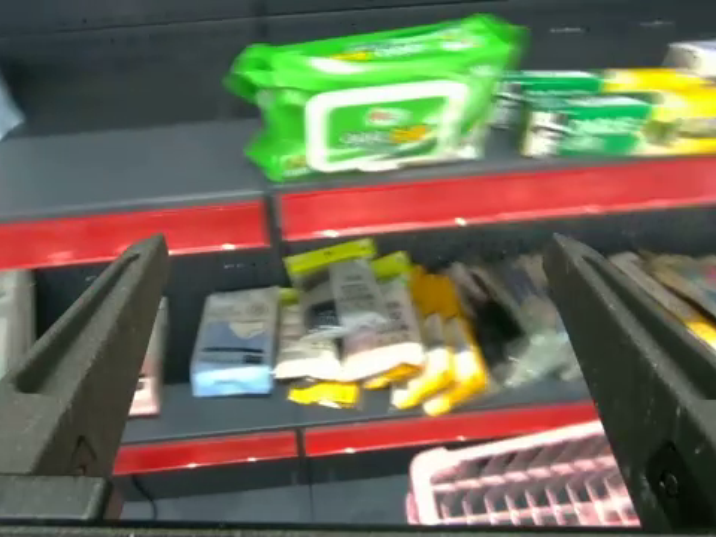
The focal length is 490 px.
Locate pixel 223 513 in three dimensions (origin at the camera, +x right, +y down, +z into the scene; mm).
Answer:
(-270, 490, 954)

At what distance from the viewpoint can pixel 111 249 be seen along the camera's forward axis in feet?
1.307

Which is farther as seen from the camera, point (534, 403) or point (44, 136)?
point (534, 403)

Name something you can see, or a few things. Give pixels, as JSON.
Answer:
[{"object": "pink slotted basket", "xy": [513, 485]}]

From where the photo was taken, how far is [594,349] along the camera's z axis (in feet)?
0.363

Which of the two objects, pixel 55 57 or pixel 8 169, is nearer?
pixel 8 169

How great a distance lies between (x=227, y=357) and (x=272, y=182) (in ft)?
1.270

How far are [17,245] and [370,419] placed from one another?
1.610ft

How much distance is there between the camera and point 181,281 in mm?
835

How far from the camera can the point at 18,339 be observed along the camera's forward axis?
0.696 m

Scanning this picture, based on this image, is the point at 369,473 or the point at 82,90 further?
the point at 369,473

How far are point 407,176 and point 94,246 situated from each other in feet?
0.879

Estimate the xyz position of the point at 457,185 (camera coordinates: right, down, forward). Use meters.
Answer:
(0.079, -0.067, 0.410)

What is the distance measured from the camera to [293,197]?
1.306 ft

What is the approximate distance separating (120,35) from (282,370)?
0.488m

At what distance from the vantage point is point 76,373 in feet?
0.259

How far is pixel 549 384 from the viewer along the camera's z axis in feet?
2.327

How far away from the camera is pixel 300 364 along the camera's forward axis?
71.3 centimetres
